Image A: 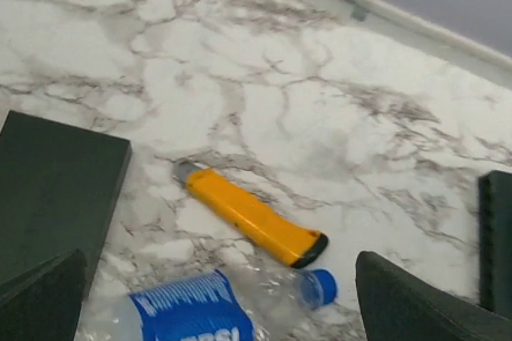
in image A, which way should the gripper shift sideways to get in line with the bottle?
Left
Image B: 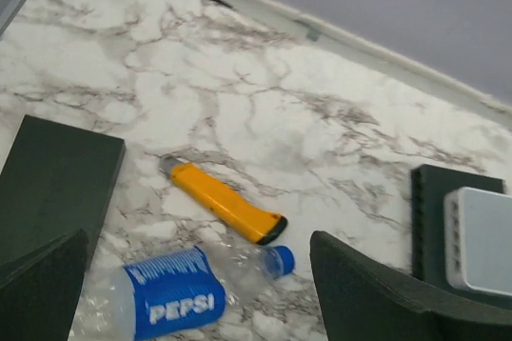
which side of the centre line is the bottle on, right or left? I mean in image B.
Left
